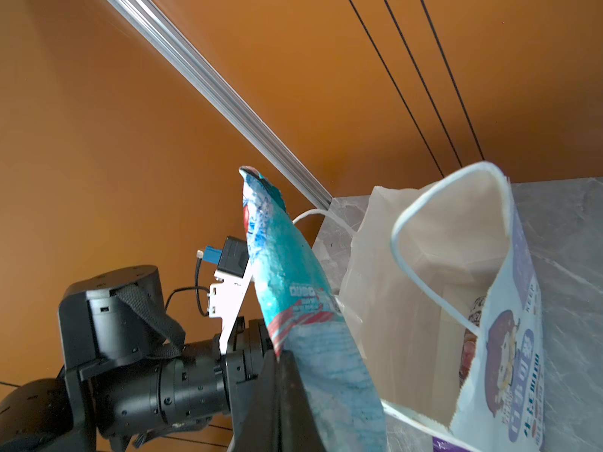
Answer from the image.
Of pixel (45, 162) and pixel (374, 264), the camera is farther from pixel (45, 162).
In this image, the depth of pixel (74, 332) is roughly 17.3 cm.
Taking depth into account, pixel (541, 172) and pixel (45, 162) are 82.3 cm apart.
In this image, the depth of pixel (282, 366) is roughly 8.3 cm.
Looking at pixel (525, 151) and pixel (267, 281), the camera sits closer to pixel (267, 281).
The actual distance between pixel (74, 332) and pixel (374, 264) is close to 29.9 cm.
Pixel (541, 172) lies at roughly 45.0 cm from the camera.
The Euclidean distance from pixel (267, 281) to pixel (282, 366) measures 2.8 cm.
